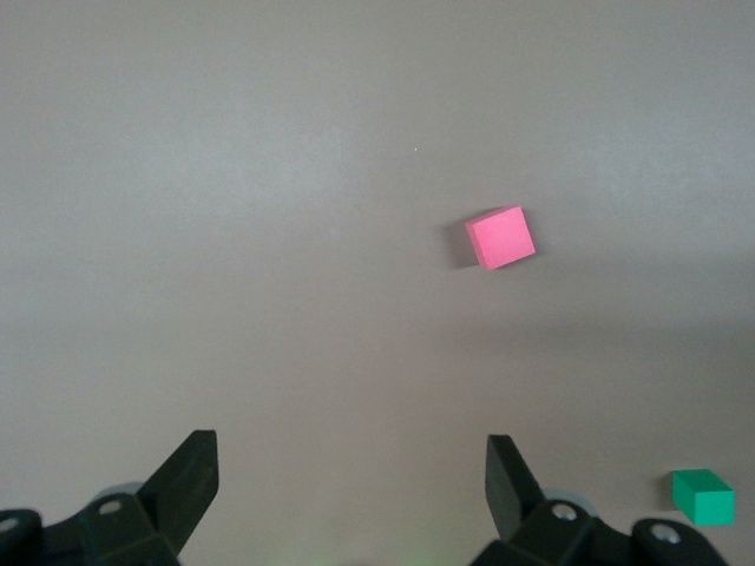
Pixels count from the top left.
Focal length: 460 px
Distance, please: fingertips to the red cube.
42.1 cm
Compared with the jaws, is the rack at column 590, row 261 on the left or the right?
not in frame
